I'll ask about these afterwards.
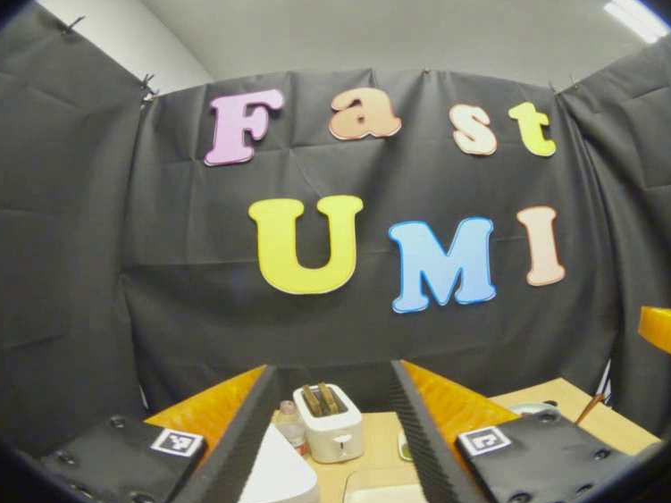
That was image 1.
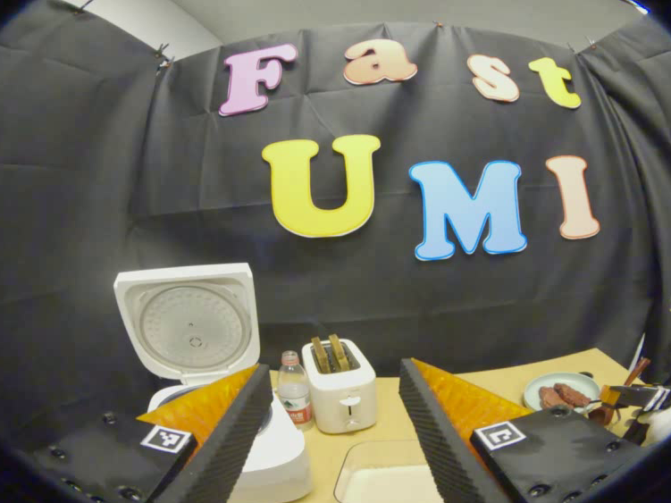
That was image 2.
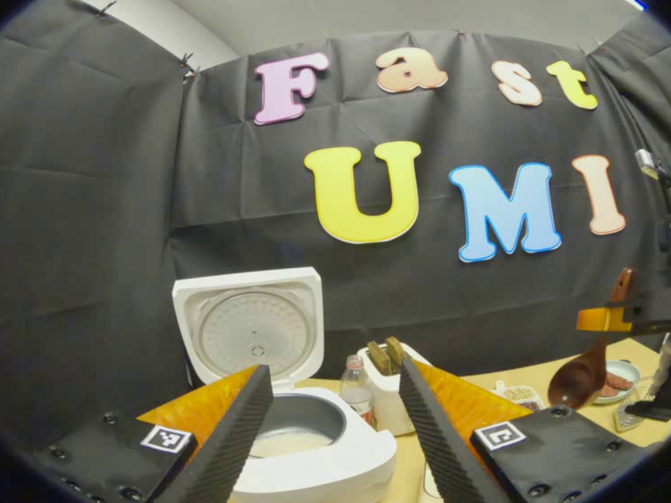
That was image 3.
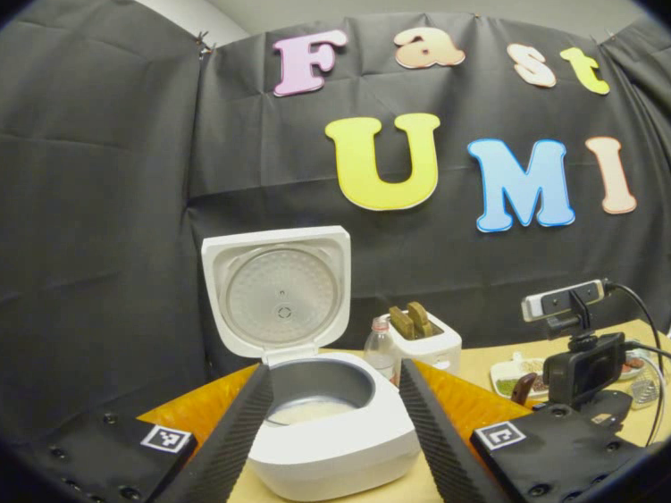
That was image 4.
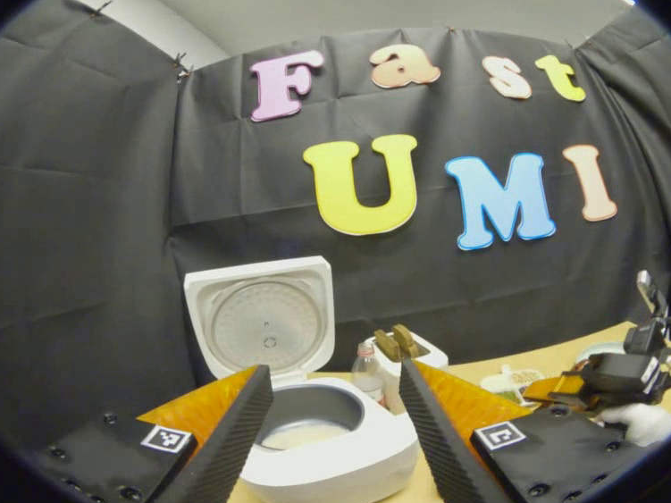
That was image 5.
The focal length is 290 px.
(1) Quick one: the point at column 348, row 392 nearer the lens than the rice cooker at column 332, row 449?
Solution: no
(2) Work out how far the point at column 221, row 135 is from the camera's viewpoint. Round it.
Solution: approx. 91 centimeters
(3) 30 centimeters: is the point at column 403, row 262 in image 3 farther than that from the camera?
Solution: yes
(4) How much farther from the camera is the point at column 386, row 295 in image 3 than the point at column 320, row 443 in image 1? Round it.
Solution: 32 centimeters
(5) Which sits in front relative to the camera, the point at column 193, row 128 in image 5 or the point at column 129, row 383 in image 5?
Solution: the point at column 129, row 383 in image 5
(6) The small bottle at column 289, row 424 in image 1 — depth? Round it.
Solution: approx. 55 centimeters
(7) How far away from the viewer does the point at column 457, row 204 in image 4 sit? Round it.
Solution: approx. 80 centimeters
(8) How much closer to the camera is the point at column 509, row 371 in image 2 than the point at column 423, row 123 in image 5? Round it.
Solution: 15 centimeters
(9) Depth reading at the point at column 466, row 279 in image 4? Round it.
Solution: approx. 82 centimeters
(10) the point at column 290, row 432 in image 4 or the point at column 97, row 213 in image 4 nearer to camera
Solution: the point at column 290, row 432 in image 4
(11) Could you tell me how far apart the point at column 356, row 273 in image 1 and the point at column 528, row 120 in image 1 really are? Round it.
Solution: approx. 102 centimeters
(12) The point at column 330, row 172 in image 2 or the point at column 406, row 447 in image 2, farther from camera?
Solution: the point at column 330, row 172 in image 2
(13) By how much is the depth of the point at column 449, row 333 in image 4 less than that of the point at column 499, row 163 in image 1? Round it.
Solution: 34 centimeters
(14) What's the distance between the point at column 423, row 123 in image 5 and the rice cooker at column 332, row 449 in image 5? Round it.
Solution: approx. 98 centimeters
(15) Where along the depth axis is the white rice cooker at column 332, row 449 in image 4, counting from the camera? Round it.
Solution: approx. 25 centimeters
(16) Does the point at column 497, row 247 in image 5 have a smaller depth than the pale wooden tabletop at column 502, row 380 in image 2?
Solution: no
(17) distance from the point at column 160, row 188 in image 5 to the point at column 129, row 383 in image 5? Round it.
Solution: approx. 75 centimeters
